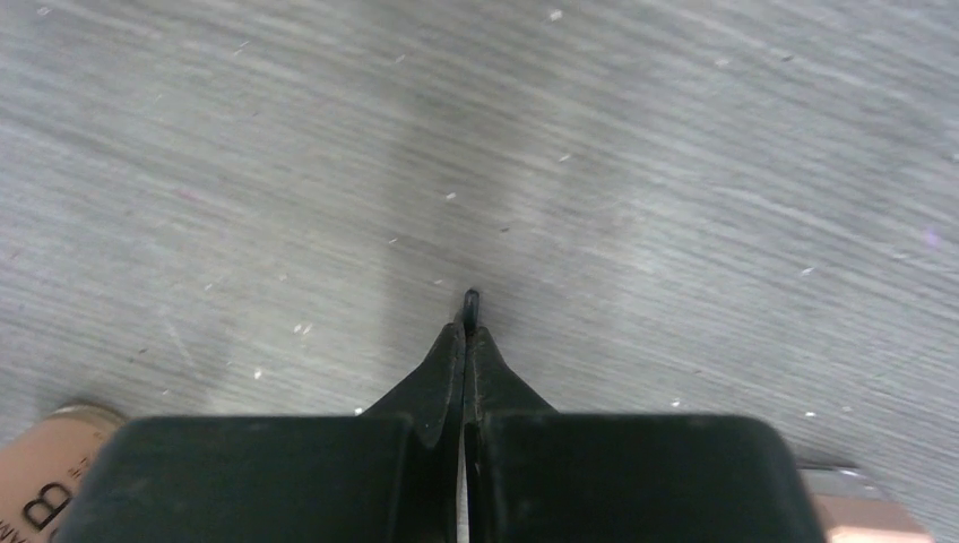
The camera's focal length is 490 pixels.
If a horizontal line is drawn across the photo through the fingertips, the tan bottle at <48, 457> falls below it.
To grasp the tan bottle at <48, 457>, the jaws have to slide left.
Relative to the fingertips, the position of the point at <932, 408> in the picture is lower.
